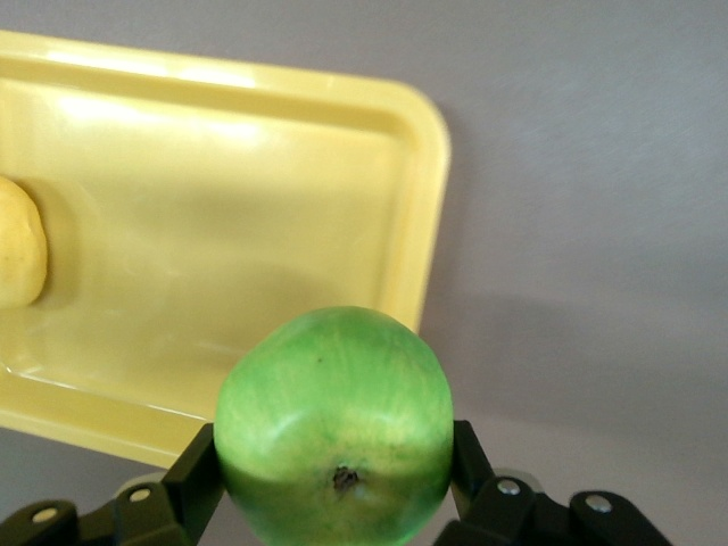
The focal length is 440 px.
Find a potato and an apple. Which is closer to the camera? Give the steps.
Potato: at (24, 247), depth ≈ 27.7 cm
Apple: at (334, 412), depth ≈ 11.9 cm
Comparison: 11.9 < 27.7
Closer: apple
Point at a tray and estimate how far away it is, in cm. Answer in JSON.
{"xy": [218, 199], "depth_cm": 27.8}
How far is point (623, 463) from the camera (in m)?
0.28
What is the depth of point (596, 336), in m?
0.26
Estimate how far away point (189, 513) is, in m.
0.12
